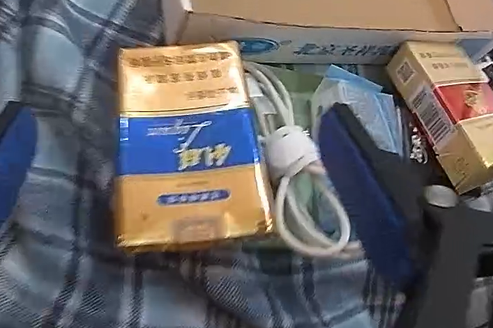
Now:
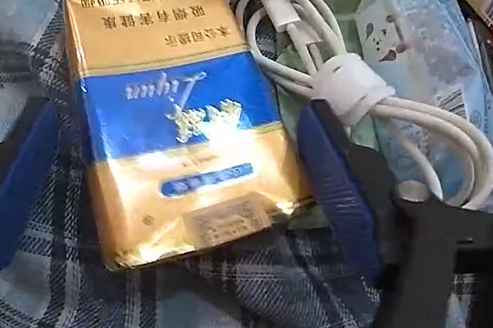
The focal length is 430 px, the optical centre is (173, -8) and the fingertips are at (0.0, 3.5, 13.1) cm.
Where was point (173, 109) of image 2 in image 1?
[180, 146]
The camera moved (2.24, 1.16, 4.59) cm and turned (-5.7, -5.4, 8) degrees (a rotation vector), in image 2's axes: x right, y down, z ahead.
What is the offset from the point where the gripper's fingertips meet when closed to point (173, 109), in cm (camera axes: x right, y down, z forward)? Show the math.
Match in image 1: (180, 146)
Lens distortion: small
Corrected for the turn = (180, 146) rotated by (5.7, 5.4, -8) degrees = (238, 95)
Disparity in x = 238 - 173 = 65 px
Pixels from centre = 238 - 173 = 65 px
Depth = (focal length × move right - pixels from centre × move ahead) / disparity = (430 × 2.24 - 65 × 4.59) / 65 = (963.2 - 298.35) / 65 = 664.85 / 65 = 10.2 cm
Right of the camera = (x - centre x) × depth / focal length = (173 - 173) × 10.2 / 430 = 0.0 cm
Down from the camera = (y - centre y) × depth / focal length = (109 - (-8)) × 10.2 / 430 = 2.8 cm
From the fingertips = (right, down, depth) - fingertips = (0.0, 2.8, 10.2) - (0.0, 3.5, 13.1) = (0.0, -0.7, -2.9) cm
Between the fingers? maybe
